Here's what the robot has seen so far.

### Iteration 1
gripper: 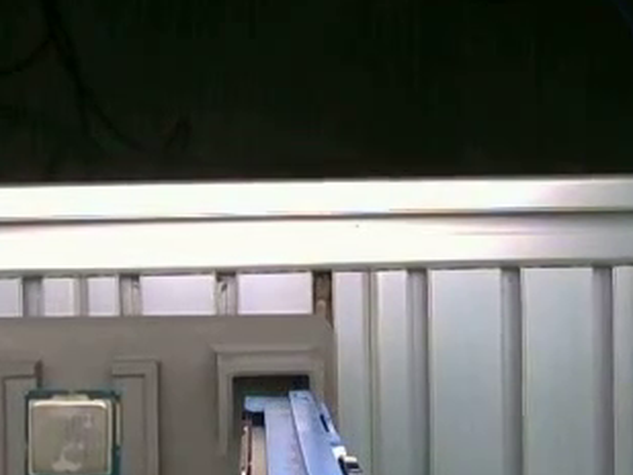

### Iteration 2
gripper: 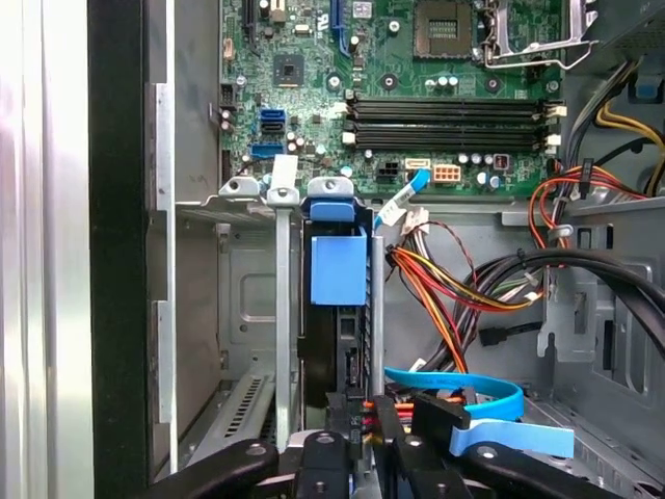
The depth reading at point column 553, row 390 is 30.9 centimeters.
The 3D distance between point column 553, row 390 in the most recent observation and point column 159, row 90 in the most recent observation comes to 32.4 centimeters.
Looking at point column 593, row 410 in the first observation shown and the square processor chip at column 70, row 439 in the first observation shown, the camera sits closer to the square processor chip at column 70, row 439 in the first observation shown.
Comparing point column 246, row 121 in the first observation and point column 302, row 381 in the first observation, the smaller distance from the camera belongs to point column 302, row 381 in the first observation.
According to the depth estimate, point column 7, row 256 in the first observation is 32.4 centimeters from the camera.
